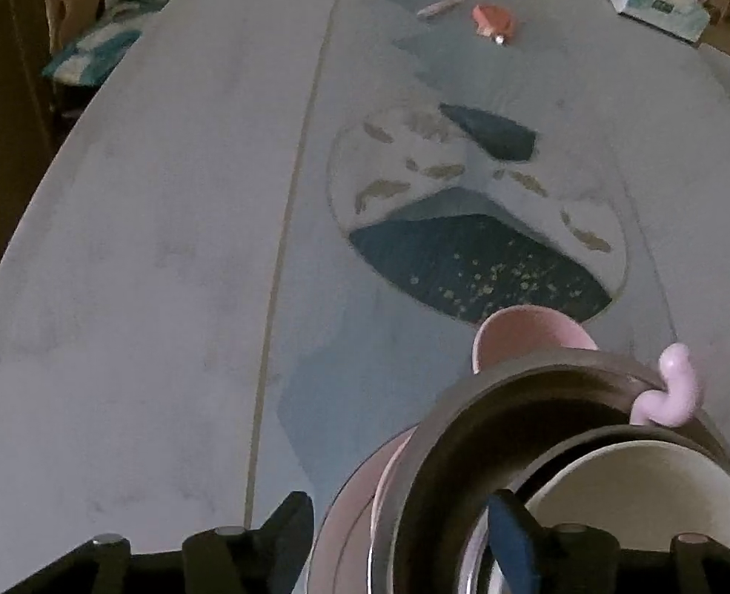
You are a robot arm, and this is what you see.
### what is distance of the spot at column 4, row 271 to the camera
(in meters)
The spot at column 4, row 271 sits about 0.314 m away.

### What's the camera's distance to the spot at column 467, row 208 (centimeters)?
Its depth is about 41.0 cm.

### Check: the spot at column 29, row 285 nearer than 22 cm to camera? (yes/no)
no

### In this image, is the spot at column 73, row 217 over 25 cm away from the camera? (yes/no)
yes

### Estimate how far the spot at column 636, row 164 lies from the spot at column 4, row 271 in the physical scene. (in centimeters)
My estimate is 55.6 cm.

